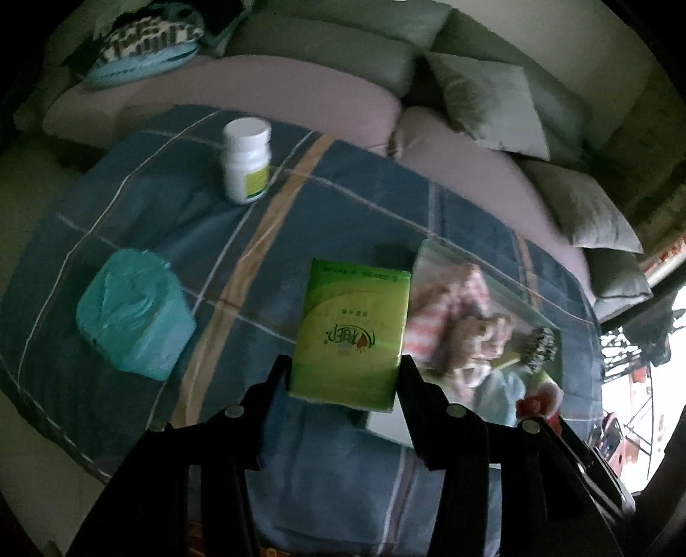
| camera depth of the white pill bottle @ (247, 161) | 25 centimeters |
| direct distance the pale green tray @ (467, 266)–the teal plastic case @ (133, 321) | 34 centimeters |
| deeper of point (238, 294) and the pale green tray @ (467, 266) | the pale green tray @ (467, 266) |
| the teal plastic case @ (133, 321) depth estimate | 13 centimeters |
| farther object (the green tissue pack @ (350, 334) | point (159, 370)) | point (159, 370) |
| measured distance the green tissue pack @ (350, 334) to the white pill bottle @ (247, 161) | 24 centimeters |
| Euclidean distance point (395, 376) to point (436, 146) | 61 centimeters |
| estimated depth of point (381, 241) | 32 centimeters |
